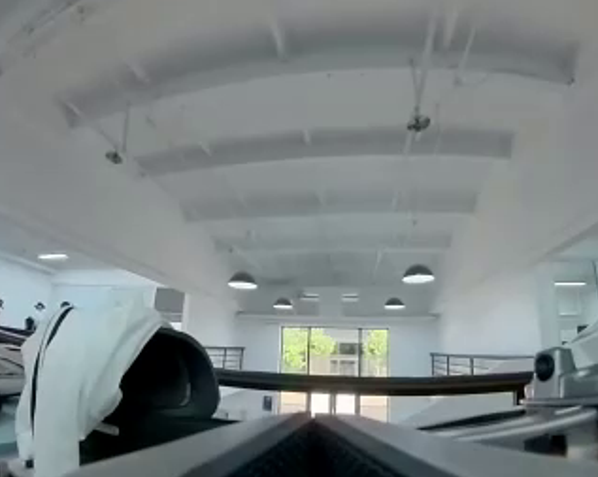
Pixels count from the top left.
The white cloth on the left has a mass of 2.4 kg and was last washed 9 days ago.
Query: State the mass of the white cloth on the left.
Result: The white cloth has a mass of 2.4 kg.
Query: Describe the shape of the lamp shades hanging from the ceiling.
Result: The hanging lamp shades are dome-shaped.
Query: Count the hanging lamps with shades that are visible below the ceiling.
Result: There are four hanging lamps with shades.
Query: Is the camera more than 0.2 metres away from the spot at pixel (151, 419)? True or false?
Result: True
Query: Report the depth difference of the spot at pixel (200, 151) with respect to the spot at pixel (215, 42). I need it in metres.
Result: Seen from the camera, the spot at pixel (200, 151) lies further off than the spot at pixel (215, 42) by about 1.6 metres.
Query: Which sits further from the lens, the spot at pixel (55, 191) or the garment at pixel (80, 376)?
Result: Checking the garment at pixel (80, 376) against the spot at pixel (55, 191), the farther from the camera turns out to be the spot at pixel (55, 191).
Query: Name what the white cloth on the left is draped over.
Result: a dark, rounded, open container
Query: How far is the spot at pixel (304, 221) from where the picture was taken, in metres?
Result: Along the camera's viewing axis, the spot at pixel (304, 221) is 5.3 metres out.
